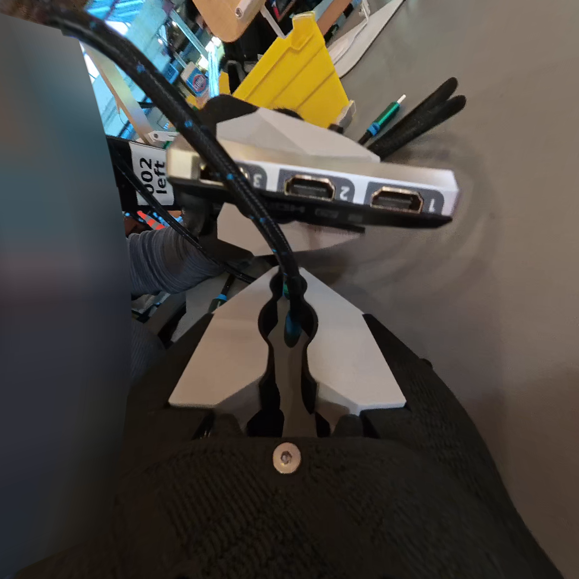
Looking through the camera, the spot at (301, 349) is about 17.7 cm away.
Looking at the spot at (440, 526) and the spot at (344, 346), the camera sits closer to the spot at (440, 526).
Of the spot at (289, 413) and the spot at (181, 285), the camera is farther from the spot at (181, 285).
The estimated depth of the spot at (515, 405) from the camera is 9.3 cm.
